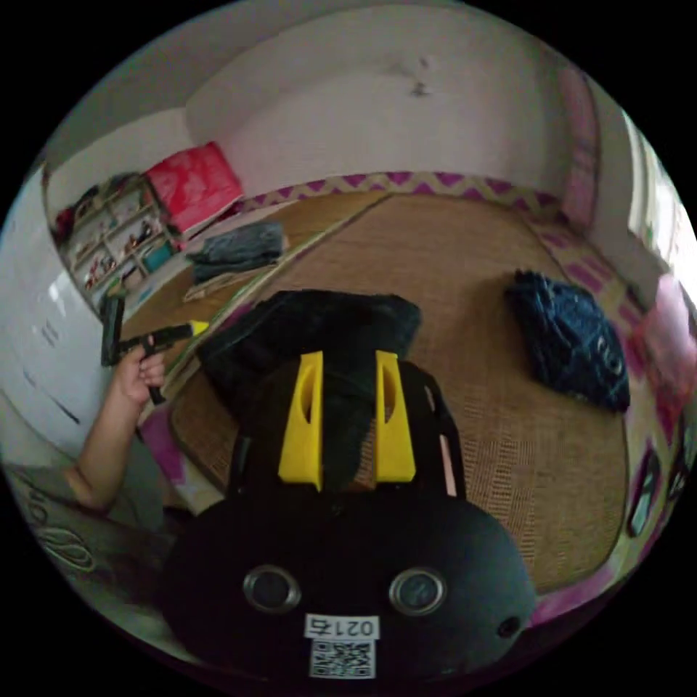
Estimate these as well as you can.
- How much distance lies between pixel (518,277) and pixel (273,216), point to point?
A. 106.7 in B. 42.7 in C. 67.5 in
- C. 67.5 in
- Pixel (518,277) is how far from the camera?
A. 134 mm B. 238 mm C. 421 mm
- C. 421 mm
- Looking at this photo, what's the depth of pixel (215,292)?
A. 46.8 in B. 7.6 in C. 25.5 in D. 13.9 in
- C. 25.5 in
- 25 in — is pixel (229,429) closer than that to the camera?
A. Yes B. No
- A. Yes
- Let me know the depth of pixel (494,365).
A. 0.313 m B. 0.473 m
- A. 0.313 m
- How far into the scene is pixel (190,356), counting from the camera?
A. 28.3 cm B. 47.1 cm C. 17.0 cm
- B. 47.1 cm
